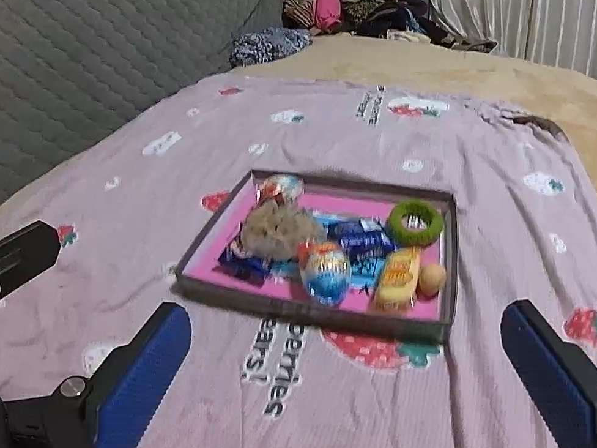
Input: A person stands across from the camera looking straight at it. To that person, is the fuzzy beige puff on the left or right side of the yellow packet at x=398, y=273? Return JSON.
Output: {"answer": "right"}
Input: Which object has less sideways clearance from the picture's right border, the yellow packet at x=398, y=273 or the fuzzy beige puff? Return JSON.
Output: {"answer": "the yellow packet"}
